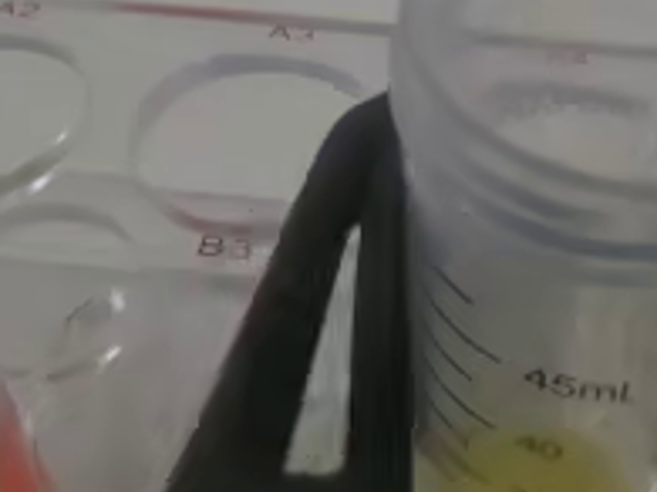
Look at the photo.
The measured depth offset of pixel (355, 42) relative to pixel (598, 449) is 15.9 cm.
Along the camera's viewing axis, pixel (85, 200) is 22.6 cm out.
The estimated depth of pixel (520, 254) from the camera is 8.4 cm.
